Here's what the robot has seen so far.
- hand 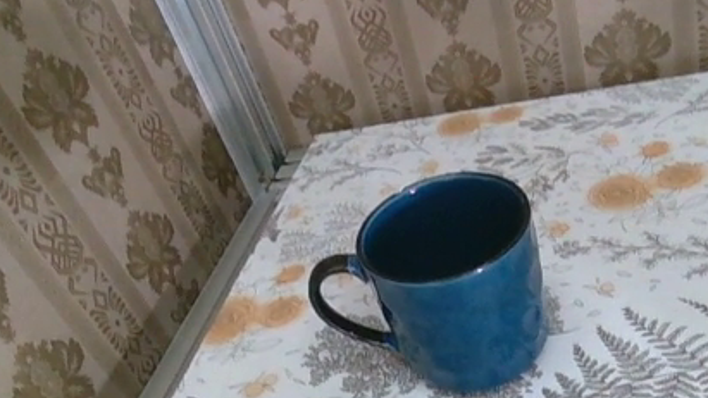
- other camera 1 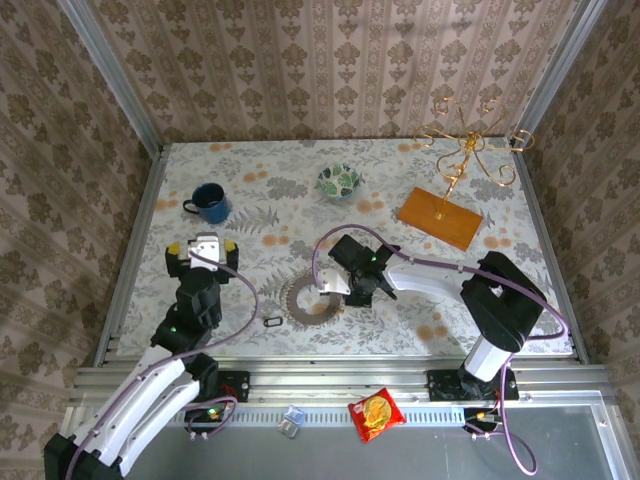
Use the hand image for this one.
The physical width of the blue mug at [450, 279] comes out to 0.120 m.
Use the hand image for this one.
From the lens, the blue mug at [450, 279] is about 0.299 m away.
